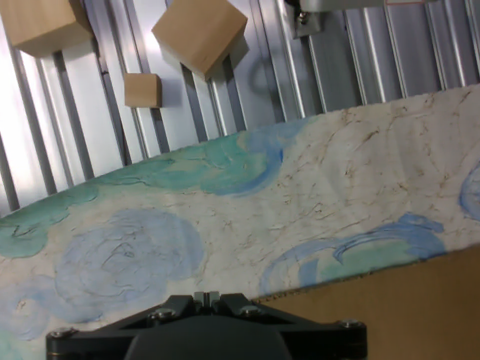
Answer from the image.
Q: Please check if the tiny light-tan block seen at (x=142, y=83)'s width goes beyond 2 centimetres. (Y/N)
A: Y
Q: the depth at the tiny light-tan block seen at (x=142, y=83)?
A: 16.4 inches
